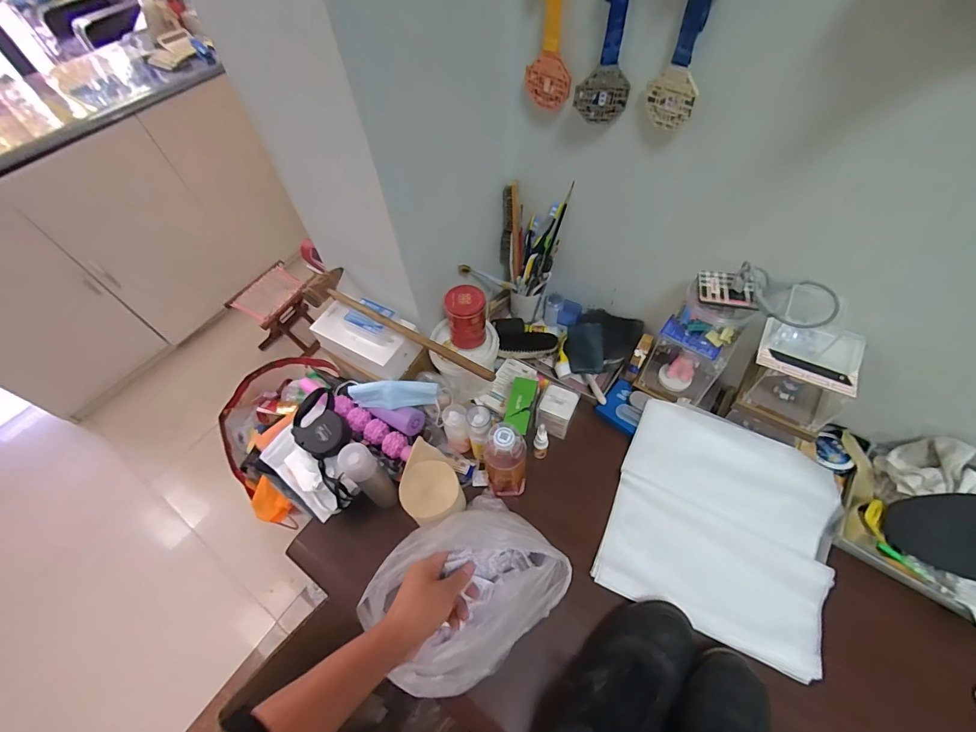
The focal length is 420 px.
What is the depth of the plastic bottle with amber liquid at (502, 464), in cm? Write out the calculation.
Edge pixels: (503, 422), (503, 497)
Real size ≈ 11.8 cm
Size in the image = 497 - 422 = 75 px
Depth = focal length × real size / size in the image = 420 × 11.8 / 75 = 66.1 cm
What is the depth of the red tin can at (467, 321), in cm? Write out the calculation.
Edge pixels: (465, 284), (465, 350)
Real size ≈ 11.6 cm
Size in the image = 350 - 284 = 66 px
Depth = focal length × real size / size in the image = 420 × 11.6 / 66 = 73.8 cm
